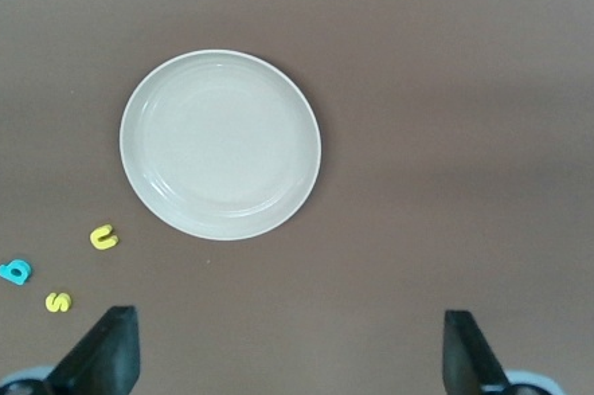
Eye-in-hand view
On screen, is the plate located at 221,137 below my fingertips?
No
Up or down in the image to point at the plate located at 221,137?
up
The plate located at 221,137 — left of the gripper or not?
Yes
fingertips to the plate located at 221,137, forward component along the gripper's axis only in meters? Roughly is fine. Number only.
0.37
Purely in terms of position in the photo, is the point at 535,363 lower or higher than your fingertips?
Lower
